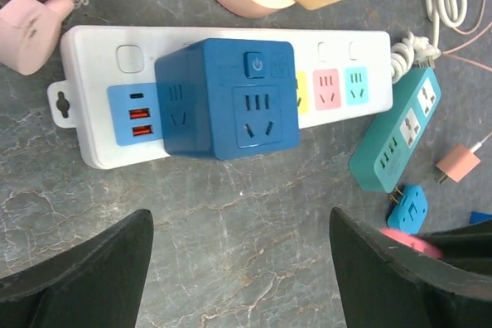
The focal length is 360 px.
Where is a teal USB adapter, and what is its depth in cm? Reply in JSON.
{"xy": [381, 156], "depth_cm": 36.5}
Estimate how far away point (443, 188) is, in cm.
52.9
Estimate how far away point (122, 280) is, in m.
0.11
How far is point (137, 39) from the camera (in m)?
0.21
